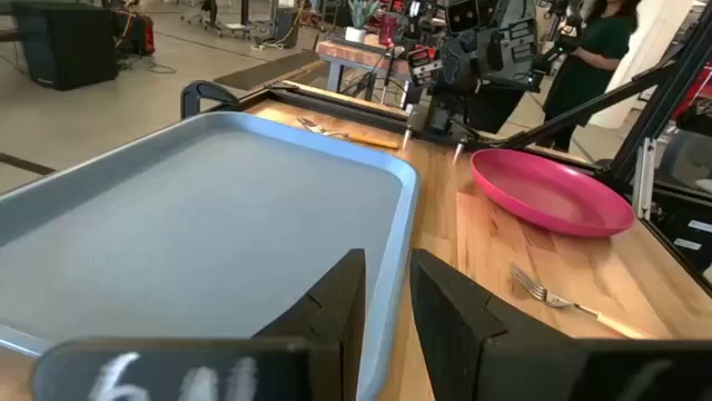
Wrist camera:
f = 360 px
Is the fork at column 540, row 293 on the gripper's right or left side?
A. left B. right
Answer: B
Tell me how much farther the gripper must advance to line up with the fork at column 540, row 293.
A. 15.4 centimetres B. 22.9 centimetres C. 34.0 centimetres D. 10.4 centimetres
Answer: B
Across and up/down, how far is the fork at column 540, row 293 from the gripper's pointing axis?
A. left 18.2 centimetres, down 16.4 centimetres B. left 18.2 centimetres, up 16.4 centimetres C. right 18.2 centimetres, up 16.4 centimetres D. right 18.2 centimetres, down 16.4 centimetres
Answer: D
